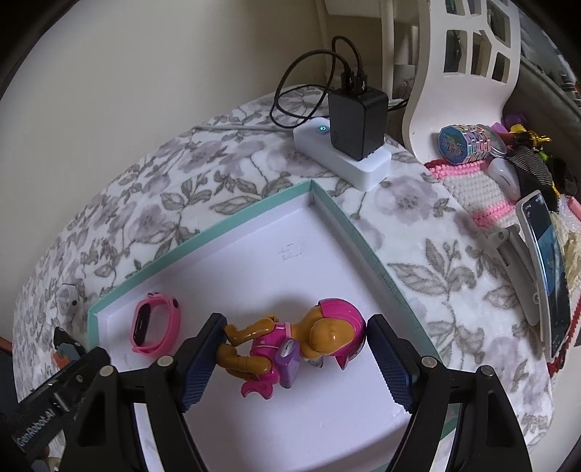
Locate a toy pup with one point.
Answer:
[290, 349]

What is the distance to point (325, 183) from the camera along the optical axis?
23.0 centimetres

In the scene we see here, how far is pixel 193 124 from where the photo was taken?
1.205 feet

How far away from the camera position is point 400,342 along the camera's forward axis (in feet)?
0.27

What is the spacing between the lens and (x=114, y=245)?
248 millimetres

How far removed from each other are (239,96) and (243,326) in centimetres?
44.5

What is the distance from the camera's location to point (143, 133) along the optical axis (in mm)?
326

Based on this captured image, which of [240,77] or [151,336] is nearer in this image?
[151,336]

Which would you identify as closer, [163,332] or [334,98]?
[334,98]

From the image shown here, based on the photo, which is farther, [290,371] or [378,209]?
[378,209]

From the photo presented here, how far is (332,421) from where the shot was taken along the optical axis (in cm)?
12.9

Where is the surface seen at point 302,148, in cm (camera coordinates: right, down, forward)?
(0.9, -13.1, 24.9)

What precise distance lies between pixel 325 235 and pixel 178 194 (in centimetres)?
20.4

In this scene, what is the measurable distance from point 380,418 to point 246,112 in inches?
18.18

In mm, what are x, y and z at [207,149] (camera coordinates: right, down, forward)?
(-134, -164, 298)

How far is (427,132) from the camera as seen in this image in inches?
9.23

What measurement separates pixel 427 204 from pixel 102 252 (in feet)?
1.44

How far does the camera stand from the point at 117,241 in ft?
0.82
